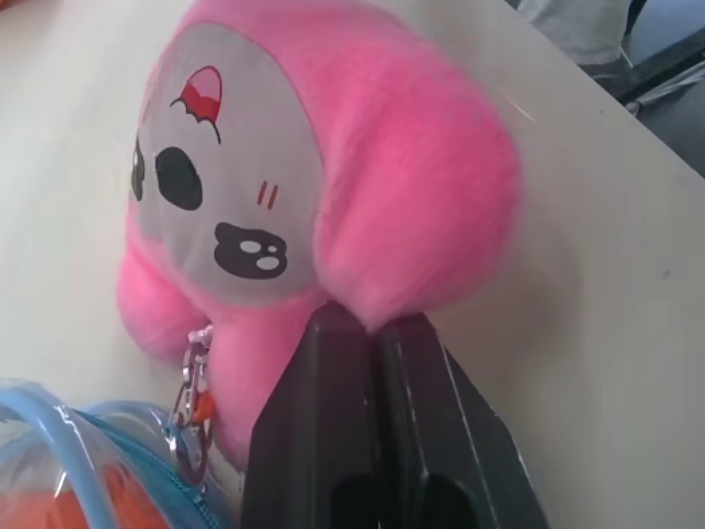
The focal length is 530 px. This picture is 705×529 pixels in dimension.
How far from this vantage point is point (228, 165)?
0.097m

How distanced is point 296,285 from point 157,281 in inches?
1.85

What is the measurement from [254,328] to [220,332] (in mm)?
10

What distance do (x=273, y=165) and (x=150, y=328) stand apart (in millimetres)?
65

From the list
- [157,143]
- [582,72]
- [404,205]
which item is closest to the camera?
[404,205]

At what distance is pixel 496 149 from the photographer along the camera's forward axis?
81 mm

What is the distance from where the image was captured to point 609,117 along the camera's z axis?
158 millimetres

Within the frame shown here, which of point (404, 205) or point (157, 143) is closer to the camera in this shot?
point (404, 205)

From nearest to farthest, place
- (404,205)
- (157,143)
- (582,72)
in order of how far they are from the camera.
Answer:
1. (404,205)
2. (157,143)
3. (582,72)

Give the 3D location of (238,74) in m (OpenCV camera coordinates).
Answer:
(-0.020, -0.034, 0.094)

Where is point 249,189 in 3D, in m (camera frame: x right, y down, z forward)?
(-0.019, -0.014, 0.095)

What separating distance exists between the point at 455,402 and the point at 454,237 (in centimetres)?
2.3

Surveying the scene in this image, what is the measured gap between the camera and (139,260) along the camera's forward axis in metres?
0.130

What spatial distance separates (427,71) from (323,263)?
1.36 inches

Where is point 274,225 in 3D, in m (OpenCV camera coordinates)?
(-0.014, -0.007, 0.094)

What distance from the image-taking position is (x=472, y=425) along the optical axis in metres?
0.064

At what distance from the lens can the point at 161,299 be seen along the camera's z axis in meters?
0.126

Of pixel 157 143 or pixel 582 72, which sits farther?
pixel 582 72

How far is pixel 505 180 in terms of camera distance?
0.263 feet

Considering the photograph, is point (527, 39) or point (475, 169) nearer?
point (475, 169)

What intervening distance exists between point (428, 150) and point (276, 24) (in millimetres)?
40

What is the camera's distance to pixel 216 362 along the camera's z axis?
0.111 metres

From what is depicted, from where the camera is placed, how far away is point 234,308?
106 mm
